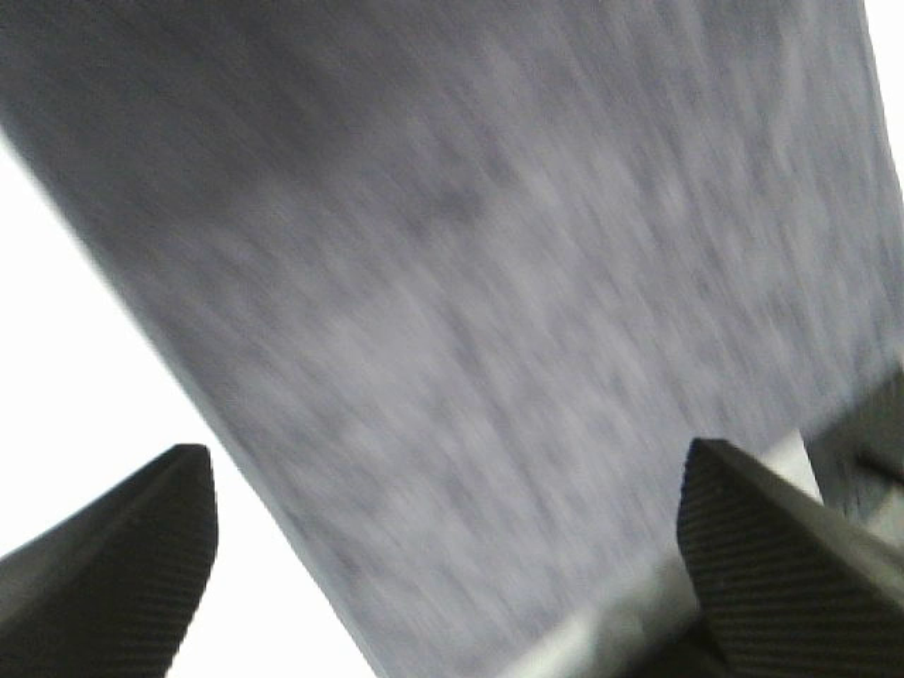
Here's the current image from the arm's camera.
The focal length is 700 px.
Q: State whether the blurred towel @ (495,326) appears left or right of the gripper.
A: Pretty sure it's right.
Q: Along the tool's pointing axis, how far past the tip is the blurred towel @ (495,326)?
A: About 0.158 m, forward only.
